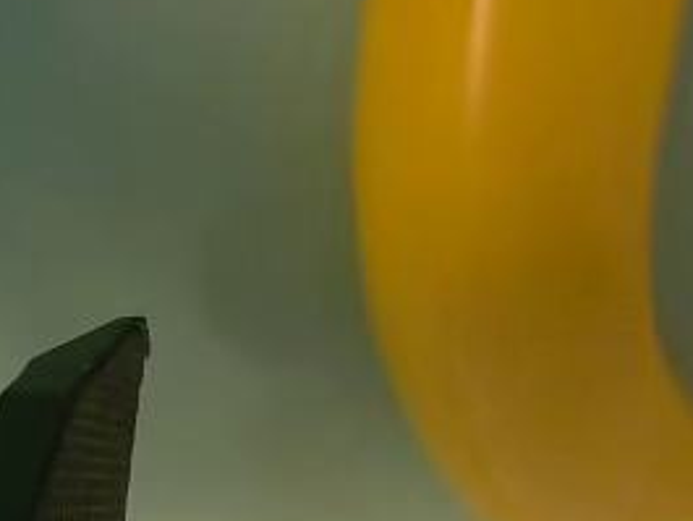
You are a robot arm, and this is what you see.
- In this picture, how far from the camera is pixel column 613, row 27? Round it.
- 5 in
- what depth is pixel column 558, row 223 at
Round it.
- 6 in
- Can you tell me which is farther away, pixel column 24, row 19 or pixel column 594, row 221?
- pixel column 594, row 221
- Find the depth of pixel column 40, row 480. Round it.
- 4 in
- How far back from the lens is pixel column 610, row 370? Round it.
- 6 in
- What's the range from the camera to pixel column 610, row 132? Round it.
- 6 in
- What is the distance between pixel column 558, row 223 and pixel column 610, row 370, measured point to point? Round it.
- 1 in
